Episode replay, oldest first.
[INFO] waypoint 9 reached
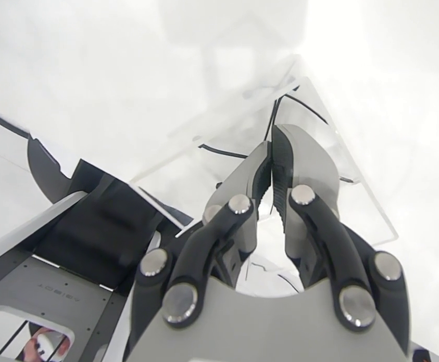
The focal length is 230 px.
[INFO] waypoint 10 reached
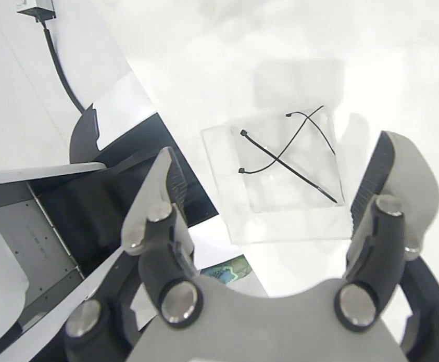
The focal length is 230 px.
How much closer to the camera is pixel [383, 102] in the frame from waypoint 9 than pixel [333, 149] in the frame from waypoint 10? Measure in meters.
0.067 meters
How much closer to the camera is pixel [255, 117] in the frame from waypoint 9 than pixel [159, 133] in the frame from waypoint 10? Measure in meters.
0.509 meters
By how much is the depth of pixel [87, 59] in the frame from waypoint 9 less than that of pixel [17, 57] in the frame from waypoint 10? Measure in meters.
1.153 meters
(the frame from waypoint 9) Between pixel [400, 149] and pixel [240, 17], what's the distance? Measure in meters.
~0.114 meters
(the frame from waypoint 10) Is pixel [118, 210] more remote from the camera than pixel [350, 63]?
yes
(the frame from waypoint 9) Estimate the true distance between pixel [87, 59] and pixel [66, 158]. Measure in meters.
~0.587 meters
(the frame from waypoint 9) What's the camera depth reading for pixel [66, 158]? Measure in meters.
~0.643 meters
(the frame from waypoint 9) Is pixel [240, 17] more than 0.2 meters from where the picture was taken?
no
